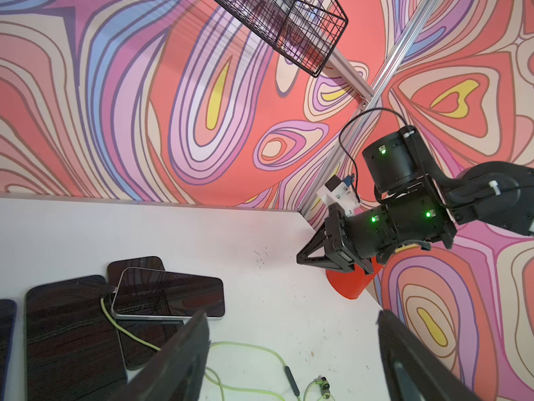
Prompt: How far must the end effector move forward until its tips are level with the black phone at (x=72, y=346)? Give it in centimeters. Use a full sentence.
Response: In the gripper's forward direction, the gap from the tips to the black phone at (x=72, y=346) measures 8.3 centimeters.

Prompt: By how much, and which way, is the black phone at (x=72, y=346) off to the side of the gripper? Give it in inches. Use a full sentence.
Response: The side-to-side move that centers the gripper on the black phone at (x=72, y=346) is 9.3 inches left.

